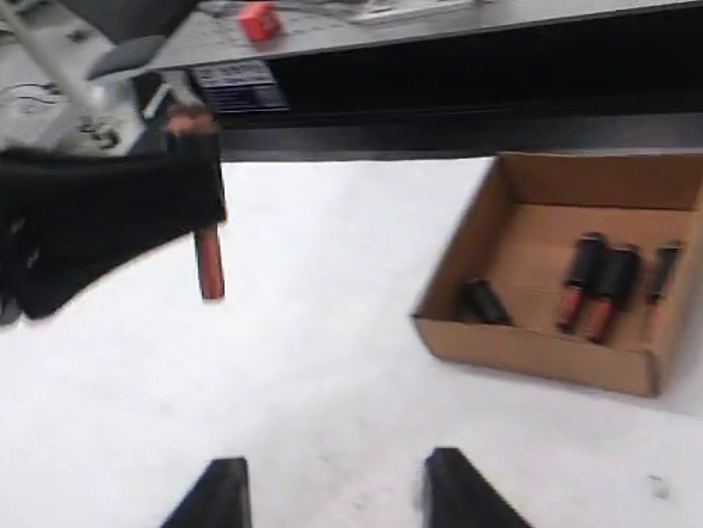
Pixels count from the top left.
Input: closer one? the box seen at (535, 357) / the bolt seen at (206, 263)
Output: The bolt
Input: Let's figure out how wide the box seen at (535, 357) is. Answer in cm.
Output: Approx. 17.2 cm
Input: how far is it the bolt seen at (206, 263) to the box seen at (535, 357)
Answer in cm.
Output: Approx. 27.3 cm
